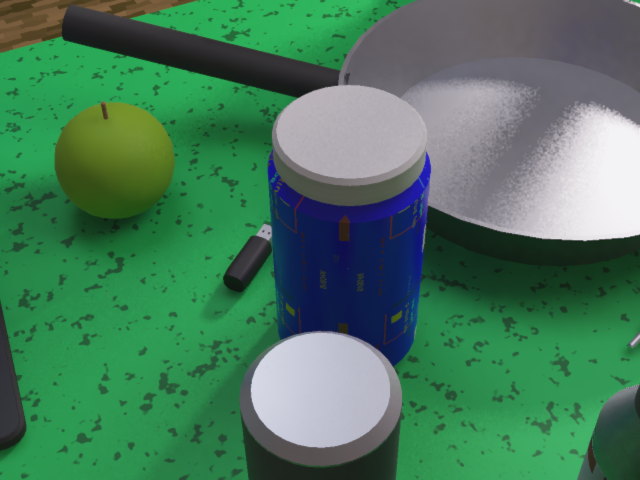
Question: Roughly how much farther back than the jar @ (349,216) is the plug @ (249,260)? Measure in inches. Round it.
Answer: about 5 inches

Question: So how far is the jar @ (349,216) from the plug @ (249,260)? Measure in inches. Round it.
Answer: about 5 inches

Question: Give me the depth of the spot at pixel (318,343). Measure in inches. Round it.
Answer: about 13 inches

Question: Who's closer to the camera, the spot at pixel (365,25) or the spot at pixel (412,318)?
Answer: the spot at pixel (412,318)

